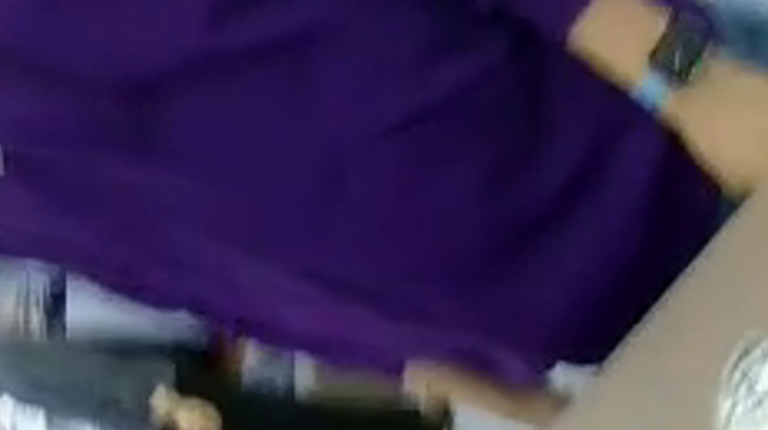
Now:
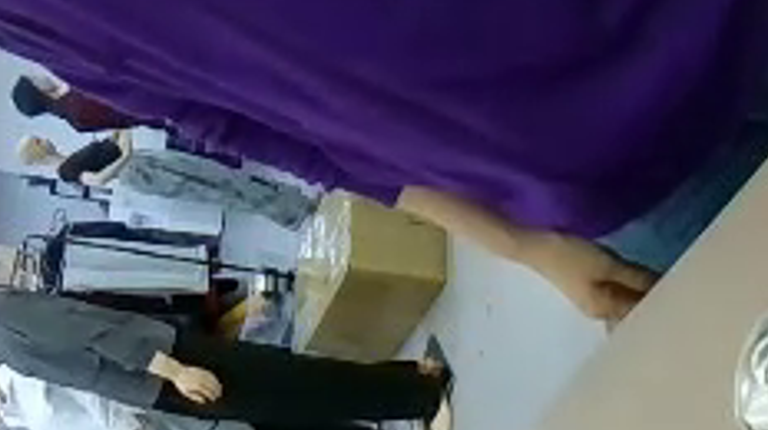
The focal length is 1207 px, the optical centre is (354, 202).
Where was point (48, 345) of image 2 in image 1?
[48, 378]
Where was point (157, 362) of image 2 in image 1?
[158, 395]
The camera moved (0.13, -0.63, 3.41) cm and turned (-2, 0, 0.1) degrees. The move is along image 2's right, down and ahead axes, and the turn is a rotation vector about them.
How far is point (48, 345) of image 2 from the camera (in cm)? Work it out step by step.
Match in image 1: (48, 378)
Lens distortion: too large to triangulate
Depth by eye ≈ 373.8 cm
